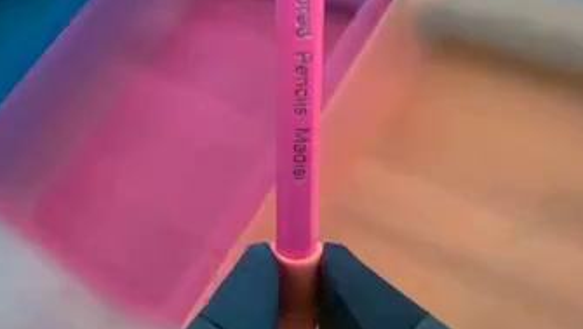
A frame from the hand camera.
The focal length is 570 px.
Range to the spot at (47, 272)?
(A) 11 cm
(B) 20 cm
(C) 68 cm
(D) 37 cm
D

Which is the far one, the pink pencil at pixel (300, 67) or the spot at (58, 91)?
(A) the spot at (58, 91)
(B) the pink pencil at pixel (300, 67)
A

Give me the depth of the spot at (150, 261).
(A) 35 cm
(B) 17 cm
A

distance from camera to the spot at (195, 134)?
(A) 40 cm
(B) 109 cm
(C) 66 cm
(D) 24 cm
A

